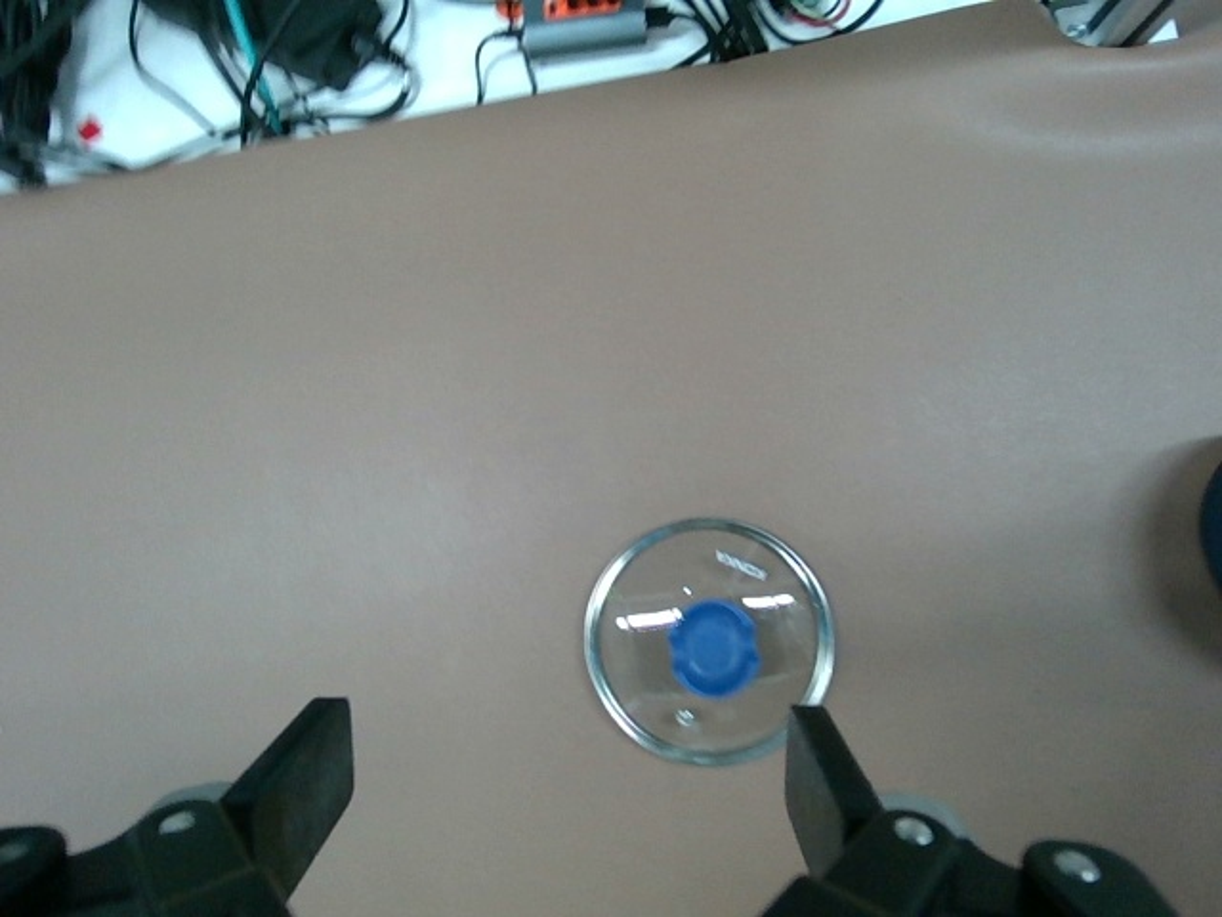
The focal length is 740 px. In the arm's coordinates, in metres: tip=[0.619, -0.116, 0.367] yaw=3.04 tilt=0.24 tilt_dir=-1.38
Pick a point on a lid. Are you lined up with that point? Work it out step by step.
Lid: pixel (711, 616)
Where the gripper would land: (642, 625)
Gap right in the image ≈ 0.046 m
Gap up in the image ≈ 0.009 m
Image right, in the arm's axes = (cos(yaw), sin(yaw)) = (cos(3.04), sin(3.04)) = (-0.995, 0.101)
Image up, in the arm's axes = (-sin(yaw), cos(yaw)) = (-0.101, -0.995)
Move = gap right · image right + gap up · image up = 0.046 · (-0.995, 0.101) + 0.009 · (-0.101, -0.995) = (-0.047, -0.004) m
Target = tip + move = (0.619, -0.116) + (-0.047, -0.004) = (0.572, -0.120) m
Length of the move = √((-0.047)² + (-0.004)²) = 0.047 m
Lined up (within 0.02 m)? 0.047 ≥ 0.02, so no
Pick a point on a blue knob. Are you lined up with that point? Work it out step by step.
Blue knob: pixel (715, 654)
Where the gripper would land: (642, 625)
Gap right in the image ≈ 0.049 m
Gap up in the image ≈ -0.015 m
Image right, in the arm's axes = (cos(yaw), sin(yaw)) = (cos(3.04), sin(3.04)) = (-0.995, 0.101)
Image up, in the arm's axes = (-sin(yaw), cos(yaw)) = (-0.101, -0.995)
Move = gap right · image right + gap up · image up = 0.049 · (-0.995, 0.101) + (-0.015) · (-0.101, -0.995) = (-0.047, 0.020) m
Target = tip + move = (0.619, -0.116) + (-0.047, 0.020) = (0.572, -0.096) m
Length of the move = √((-0.047)² + 0.020²) = 0.051 m
Lined up (within 0.02 m)? 0.051 ≥ 0.02, so no
